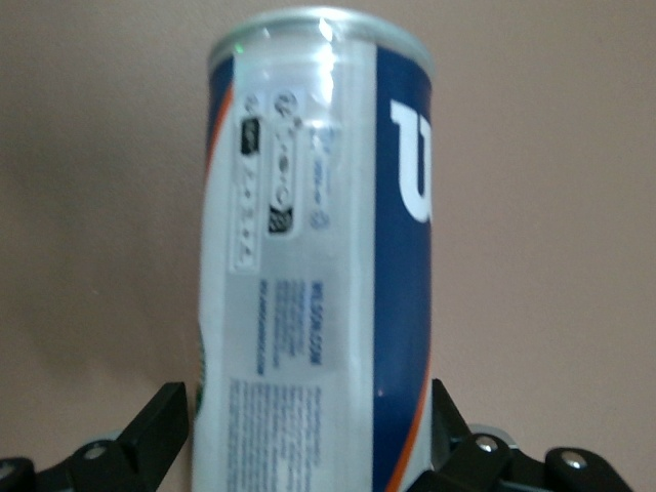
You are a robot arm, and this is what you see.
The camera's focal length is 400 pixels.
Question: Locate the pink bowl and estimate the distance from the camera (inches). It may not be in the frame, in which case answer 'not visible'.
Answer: not visible

Question: Distance of the tennis can located at (317, 205) from the lens, in inches? Just the number. It may not be in the frame, in which case answer 'not visible'.
Answer: 3.7

Question: How much distance separates the camera from the spot at pixel (239, 215), in inches? Just the number.
Answer: 3.8

Question: Could you check if the spot at pixel (437, 85) is closer to the camera than 13 inches? Return a boolean.
Answer: true

